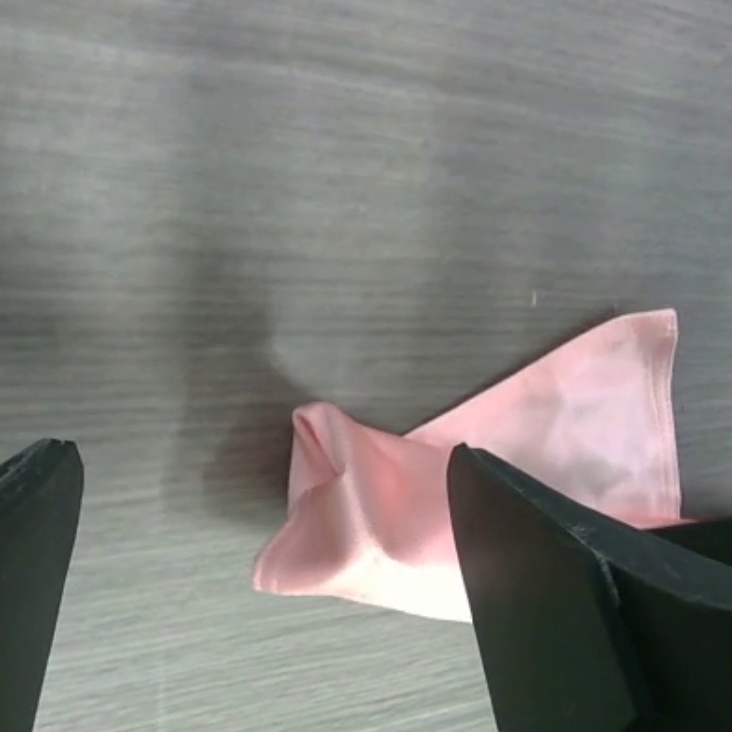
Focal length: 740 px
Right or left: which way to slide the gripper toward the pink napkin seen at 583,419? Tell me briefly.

Right, as far as I can tell.

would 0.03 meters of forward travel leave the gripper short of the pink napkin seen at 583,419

Yes.

